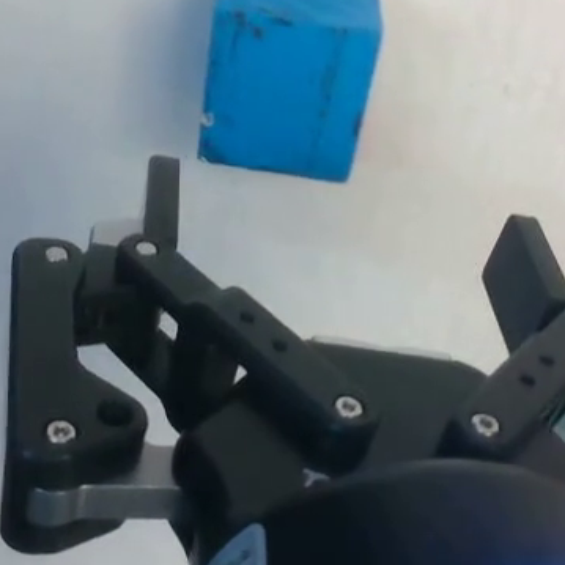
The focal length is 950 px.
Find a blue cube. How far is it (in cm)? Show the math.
Location: (296, 27)
Opposite edges: (209, 54), (372, 78)
Span in pixels = sqrt((372 - 209)**2 + (78 - 54)**2) = 165 px
True span ~ 4.9 cm
Depth = focal length * true span / span in pixels = 950 * 4.9 / 165 = 28.2 cm
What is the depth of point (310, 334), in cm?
40.6
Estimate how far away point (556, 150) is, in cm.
34.7
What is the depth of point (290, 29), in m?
0.276
